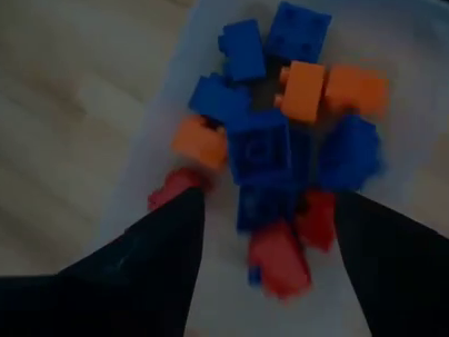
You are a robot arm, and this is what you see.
### Which border of the image, right or left, is farther from the small blue block near (300, 25)?
left

### Would cropping away the left half of this picture keep the small red block near (316, 220) in view?
yes

### Tearing strips off a print of this image starting at its bottom, which of the small red block near (316, 220) or the bigger blue block near (256, 131) is torn away first?
the small red block

